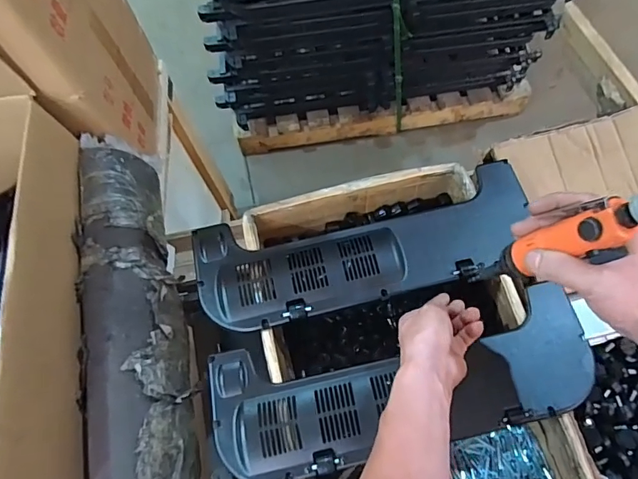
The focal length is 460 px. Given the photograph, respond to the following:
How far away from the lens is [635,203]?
0.333 m

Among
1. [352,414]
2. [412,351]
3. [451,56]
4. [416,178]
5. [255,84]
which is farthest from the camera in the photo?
[451,56]

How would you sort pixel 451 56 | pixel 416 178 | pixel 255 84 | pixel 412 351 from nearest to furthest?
pixel 412 351 < pixel 416 178 < pixel 255 84 < pixel 451 56

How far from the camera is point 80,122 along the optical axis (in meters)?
0.739

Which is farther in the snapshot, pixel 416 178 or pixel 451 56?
pixel 451 56

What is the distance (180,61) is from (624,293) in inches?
79.90

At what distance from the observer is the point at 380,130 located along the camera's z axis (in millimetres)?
1672

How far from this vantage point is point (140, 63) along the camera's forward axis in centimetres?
94.6

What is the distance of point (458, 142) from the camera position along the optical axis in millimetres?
1674

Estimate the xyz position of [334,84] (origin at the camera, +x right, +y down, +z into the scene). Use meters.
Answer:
(0.062, -0.538, 1.621)

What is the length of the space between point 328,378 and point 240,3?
1010 millimetres

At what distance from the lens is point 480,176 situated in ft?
2.197

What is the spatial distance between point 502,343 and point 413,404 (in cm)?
19.7

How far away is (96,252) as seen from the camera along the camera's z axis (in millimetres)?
667

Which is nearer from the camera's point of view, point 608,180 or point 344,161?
point 608,180

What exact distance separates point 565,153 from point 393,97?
2.991 feet

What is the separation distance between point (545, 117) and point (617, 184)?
1.135m

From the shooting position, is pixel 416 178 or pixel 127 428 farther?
pixel 416 178

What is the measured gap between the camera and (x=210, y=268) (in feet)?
2.117

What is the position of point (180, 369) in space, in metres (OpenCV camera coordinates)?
(-0.182, 0.174, 0.630)

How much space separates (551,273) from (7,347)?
0.579 metres

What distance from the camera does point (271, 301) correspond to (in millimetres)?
611

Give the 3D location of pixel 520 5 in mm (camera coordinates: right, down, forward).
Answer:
(666, -766, 1469)
